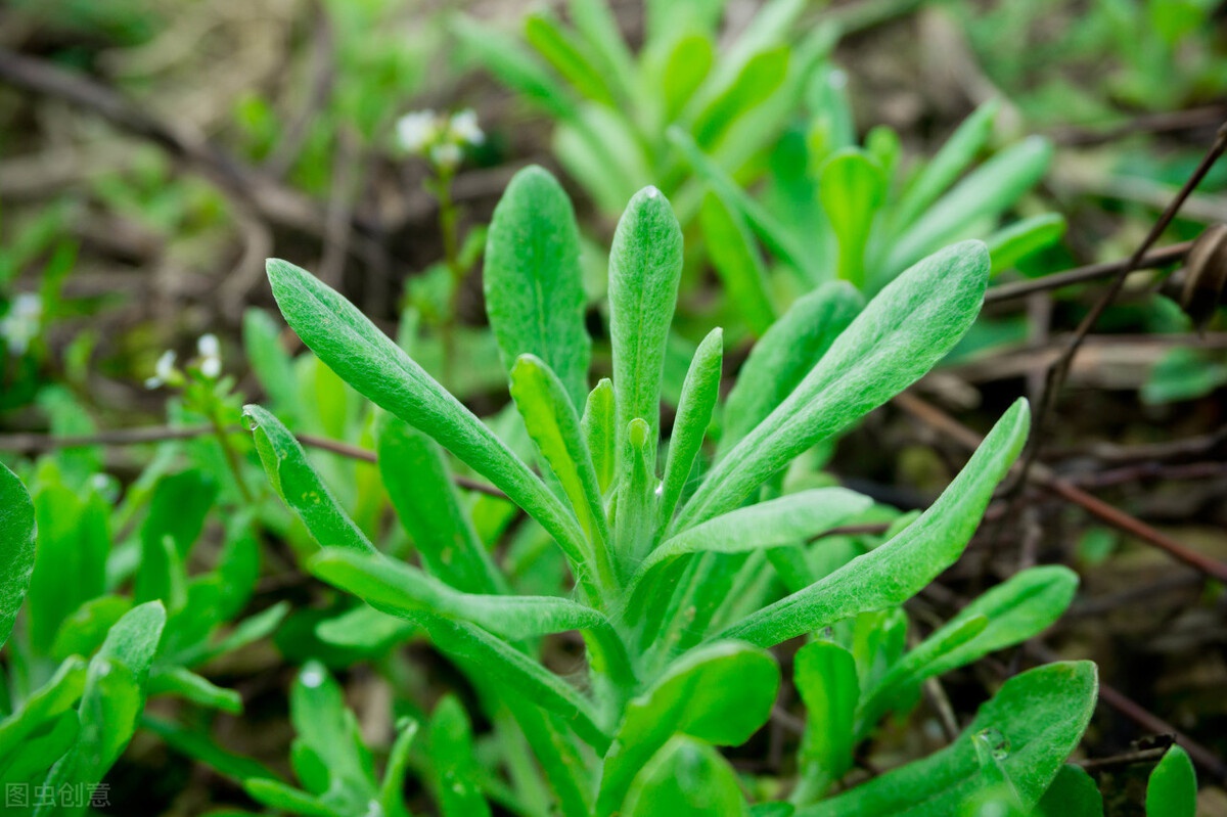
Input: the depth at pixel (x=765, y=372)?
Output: Around 14.7 centimetres.
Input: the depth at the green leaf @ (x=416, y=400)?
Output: Around 12.1 centimetres.
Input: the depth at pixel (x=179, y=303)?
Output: Around 27.0 centimetres.
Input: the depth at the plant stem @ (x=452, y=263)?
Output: Around 20.6 centimetres.
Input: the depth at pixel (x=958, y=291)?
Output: Around 12.2 centimetres.
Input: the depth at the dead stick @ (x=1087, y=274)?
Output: Around 16.7 centimetres.
